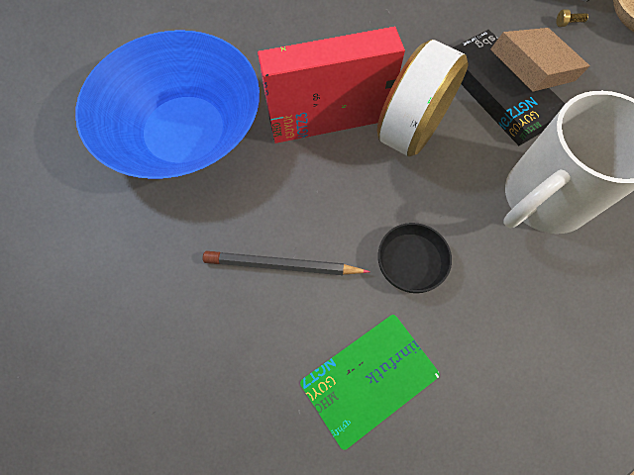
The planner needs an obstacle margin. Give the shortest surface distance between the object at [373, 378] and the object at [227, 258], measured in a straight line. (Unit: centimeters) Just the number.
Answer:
3.6
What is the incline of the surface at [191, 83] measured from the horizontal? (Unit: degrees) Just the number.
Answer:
46
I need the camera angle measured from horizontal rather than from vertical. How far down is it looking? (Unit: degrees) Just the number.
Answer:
69
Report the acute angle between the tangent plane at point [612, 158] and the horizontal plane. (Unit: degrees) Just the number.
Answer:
90
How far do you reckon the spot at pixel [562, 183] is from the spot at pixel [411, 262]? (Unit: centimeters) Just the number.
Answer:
11.6
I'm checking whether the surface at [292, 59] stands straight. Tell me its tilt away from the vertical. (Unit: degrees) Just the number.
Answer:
90
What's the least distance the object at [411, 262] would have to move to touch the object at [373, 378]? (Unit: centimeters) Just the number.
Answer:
1.9
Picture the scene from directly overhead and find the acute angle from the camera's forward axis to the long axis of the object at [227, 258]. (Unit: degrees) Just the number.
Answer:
83
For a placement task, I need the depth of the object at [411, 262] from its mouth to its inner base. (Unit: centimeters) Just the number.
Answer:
1.2
